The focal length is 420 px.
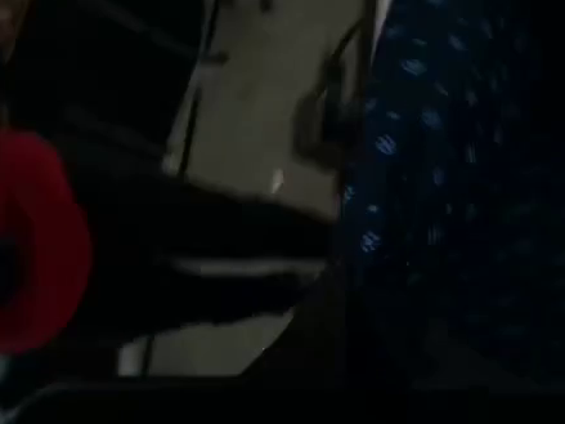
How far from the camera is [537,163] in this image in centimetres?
20.8

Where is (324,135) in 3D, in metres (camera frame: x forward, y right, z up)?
(0.272, 0.028, 0.050)

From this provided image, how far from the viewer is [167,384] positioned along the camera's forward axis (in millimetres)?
35

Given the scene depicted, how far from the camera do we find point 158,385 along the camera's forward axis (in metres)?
0.035

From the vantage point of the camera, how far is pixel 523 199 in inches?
8.14

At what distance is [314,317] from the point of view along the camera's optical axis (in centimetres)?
7.4

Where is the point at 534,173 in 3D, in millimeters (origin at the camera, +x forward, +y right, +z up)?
(207, 131, 20)

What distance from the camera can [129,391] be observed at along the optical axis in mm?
35

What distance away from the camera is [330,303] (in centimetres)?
8.0

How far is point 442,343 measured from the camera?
0.064 meters

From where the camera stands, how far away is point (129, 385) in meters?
0.035

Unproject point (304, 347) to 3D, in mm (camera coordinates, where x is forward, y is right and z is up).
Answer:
(64, 3, -21)
